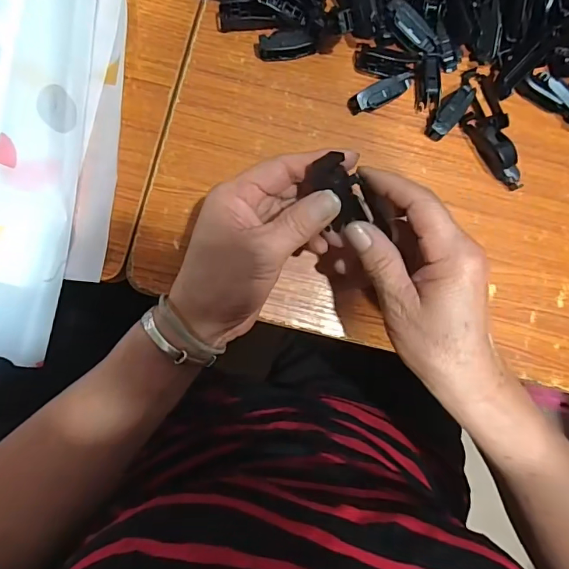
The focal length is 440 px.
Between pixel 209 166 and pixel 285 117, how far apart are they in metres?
0.072

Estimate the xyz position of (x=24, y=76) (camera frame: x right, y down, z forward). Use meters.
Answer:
(-0.174, -0.141, 0.281)

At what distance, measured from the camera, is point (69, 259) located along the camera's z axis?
12.62 inches

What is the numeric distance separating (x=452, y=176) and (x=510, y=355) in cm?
14.7

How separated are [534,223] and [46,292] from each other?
1.227 feet

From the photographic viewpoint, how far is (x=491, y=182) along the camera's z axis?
347 mm

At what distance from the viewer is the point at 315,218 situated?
25.8 cm

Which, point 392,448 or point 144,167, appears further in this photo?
point 392,448

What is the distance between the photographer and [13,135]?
0.927 ft

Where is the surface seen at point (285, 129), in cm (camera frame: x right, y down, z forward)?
(0.1, -12.5, 33.6)

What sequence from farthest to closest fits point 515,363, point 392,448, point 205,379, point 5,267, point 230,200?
1. point 205,379
2. point 392,448
3. point 515,363
4. point 5,267
5. point 230,200

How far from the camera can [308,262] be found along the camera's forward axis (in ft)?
1.096

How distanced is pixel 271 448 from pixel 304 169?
21.8 centimetres

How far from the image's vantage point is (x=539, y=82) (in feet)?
1.106

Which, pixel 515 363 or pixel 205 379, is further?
pixel 205 379

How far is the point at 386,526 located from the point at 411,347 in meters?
0.096

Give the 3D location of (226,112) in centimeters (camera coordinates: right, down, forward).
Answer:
(-4.6, -13.8, 33.5)

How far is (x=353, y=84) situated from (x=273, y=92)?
66 millimetres

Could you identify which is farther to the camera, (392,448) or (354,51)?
(392,448)

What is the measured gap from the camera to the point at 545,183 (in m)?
0.351

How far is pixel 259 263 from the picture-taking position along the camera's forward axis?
253 mm

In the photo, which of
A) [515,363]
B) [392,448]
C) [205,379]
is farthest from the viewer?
[205,379]

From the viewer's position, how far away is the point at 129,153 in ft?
1.079
